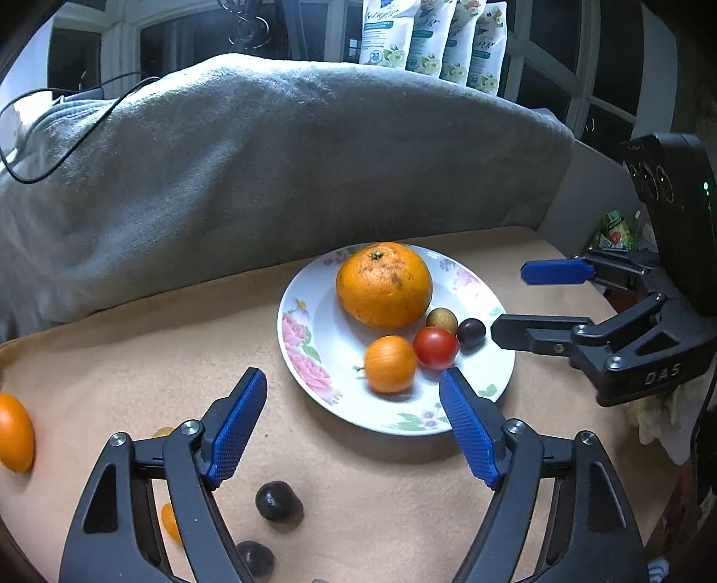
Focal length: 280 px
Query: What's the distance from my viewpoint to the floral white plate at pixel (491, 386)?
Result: 16.0 centimeters
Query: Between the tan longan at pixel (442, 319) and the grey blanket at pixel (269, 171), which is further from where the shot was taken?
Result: the tan longan
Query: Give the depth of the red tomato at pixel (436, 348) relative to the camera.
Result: 17.9 centimeters
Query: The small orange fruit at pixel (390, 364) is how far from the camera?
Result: 16.4 centimeters
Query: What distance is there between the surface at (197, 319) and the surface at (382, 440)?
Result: 17.6 centimeters
